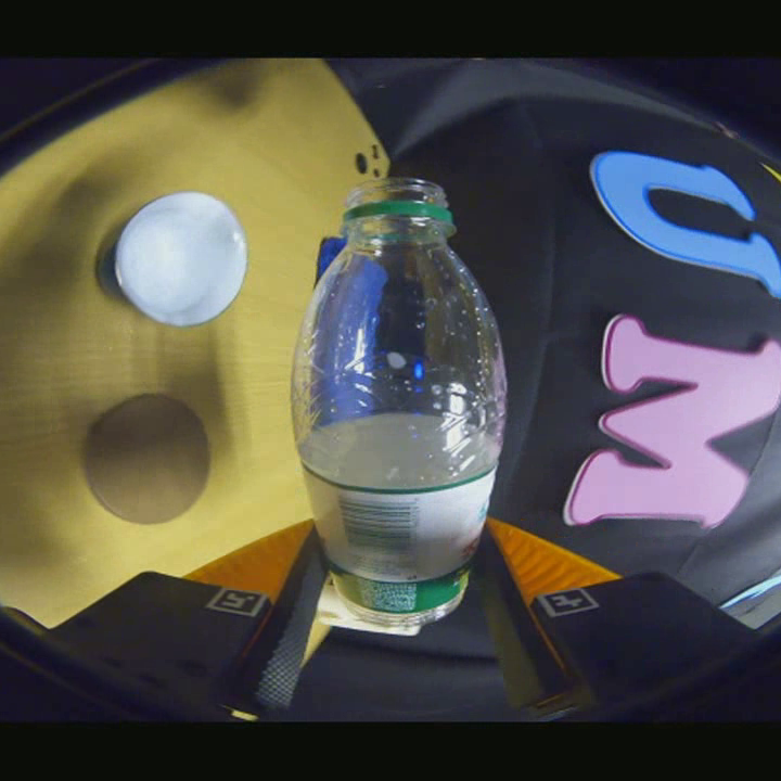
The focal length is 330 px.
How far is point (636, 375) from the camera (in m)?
0.35
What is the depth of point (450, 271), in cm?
8.6
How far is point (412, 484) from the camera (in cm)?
8.7
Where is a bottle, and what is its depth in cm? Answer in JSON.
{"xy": [396, 359], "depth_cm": 8.2}
